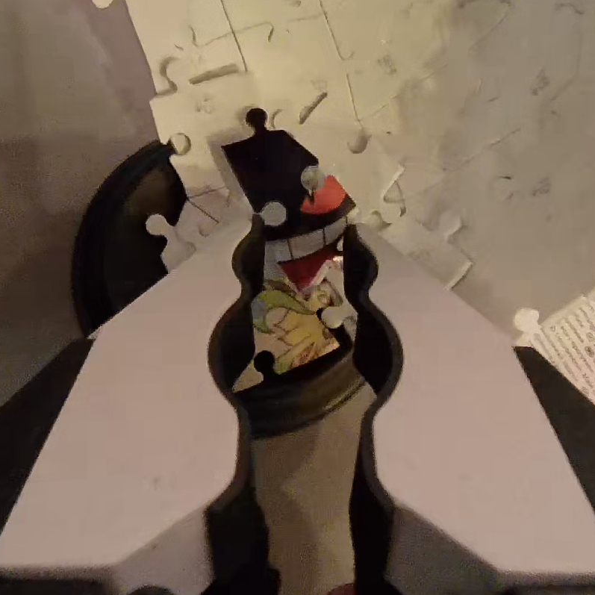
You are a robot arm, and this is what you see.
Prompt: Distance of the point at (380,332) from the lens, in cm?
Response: Maybe 10.0 cm.

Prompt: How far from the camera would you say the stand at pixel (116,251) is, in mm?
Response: Estimated at 155 mm.

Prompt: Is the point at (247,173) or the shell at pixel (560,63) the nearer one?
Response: Closer: the shell at pixel (560,63)

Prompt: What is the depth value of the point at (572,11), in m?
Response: 0.110 m.

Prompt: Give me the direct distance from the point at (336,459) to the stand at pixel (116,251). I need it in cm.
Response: The distance is about 8.0 cm.

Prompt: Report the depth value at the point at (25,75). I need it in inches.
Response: 6.8 in from the camera.

